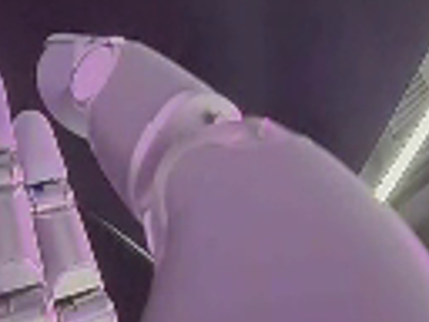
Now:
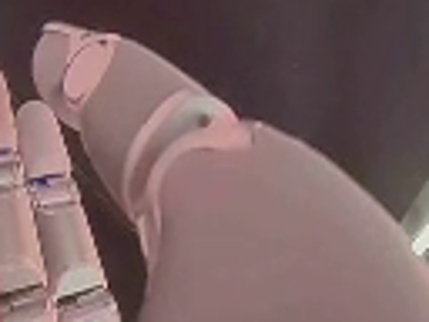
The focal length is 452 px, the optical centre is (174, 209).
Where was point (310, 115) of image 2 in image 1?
[259, 77]
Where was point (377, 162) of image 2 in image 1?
[332, 117]
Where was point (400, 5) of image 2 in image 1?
out of view
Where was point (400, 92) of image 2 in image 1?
[349, 44]
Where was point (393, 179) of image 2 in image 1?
[351, 130]
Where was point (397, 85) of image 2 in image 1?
[346, 38]
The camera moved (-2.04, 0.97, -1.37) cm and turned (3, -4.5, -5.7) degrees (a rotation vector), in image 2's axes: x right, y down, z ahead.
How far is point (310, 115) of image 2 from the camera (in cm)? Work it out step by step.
Same point in image 1: (259, 77)
Lens distortion: too large to triangulate
Depth ~ 107.8 cm
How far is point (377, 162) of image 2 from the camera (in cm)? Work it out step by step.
Same point in image 1: (332, 117)
Lens distortion: too large to triangulate
Depth ~ 112.5 cm
